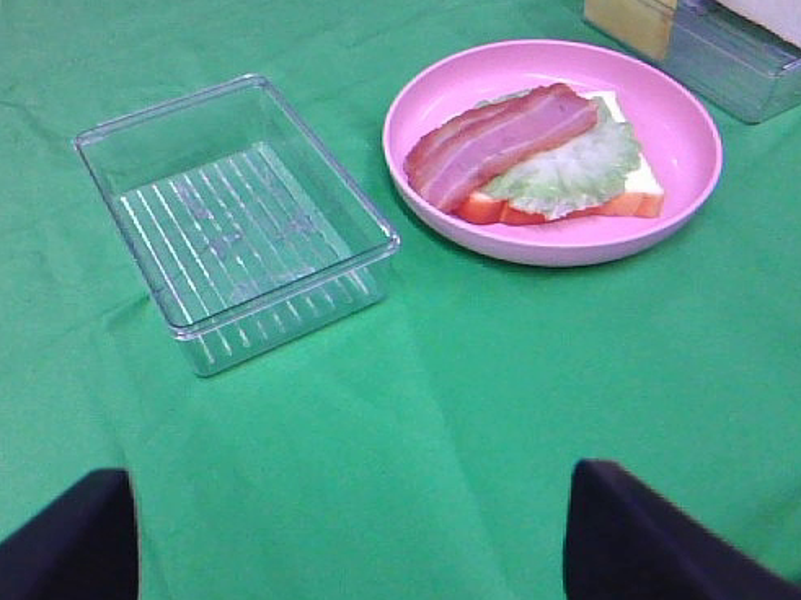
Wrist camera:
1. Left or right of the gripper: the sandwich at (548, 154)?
Right
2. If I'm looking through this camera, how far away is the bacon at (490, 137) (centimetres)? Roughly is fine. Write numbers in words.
Fifty-one centimetres
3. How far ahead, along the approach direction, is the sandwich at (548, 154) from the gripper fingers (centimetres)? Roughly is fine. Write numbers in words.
Forty-one centimetres
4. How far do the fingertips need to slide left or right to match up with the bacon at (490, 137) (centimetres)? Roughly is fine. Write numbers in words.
Right ten centimetres
